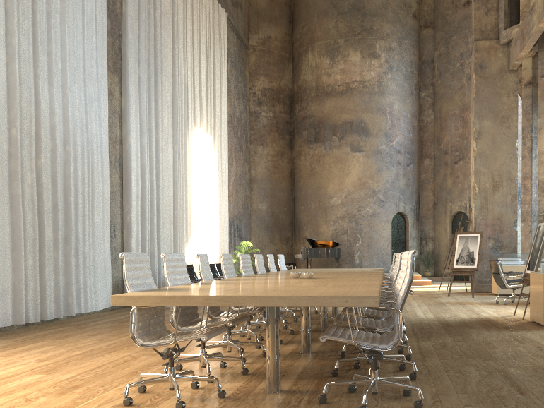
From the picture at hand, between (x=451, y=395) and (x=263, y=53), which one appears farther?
(x=263, y=53)

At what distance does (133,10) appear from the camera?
13071 mm

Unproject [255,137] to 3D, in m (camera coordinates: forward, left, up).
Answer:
(24.27, 0.62, 2.52)

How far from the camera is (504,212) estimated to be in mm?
15874

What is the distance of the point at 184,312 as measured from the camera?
511 cm

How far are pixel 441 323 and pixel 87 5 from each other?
7.85 metres

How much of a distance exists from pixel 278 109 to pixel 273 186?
301 centimetres

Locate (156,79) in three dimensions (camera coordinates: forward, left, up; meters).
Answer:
(14.10, 2.52, 2.69)

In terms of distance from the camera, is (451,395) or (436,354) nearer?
(451,395)

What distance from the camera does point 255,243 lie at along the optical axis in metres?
23.9

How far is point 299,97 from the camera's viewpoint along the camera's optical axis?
24875 millimetres

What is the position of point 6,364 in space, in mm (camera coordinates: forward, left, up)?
(5735, 2472, -1496)

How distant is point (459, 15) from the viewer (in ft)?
77.3

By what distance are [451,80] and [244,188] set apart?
872cm

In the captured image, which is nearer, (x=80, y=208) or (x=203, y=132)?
(x=80, y=208)

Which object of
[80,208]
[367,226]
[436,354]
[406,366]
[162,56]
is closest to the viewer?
[406,366]

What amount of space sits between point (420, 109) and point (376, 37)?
3.33 meters

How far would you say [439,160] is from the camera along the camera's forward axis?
24.1 metres

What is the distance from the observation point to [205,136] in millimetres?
17683

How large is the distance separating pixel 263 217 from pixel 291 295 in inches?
811

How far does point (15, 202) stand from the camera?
8572 millimetres

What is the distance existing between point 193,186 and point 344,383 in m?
12.7

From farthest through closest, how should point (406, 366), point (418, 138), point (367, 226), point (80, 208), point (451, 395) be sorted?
point (418, 138) > point (367, 226) > point (80, 208) > point (406, 366) > point (451, 395)
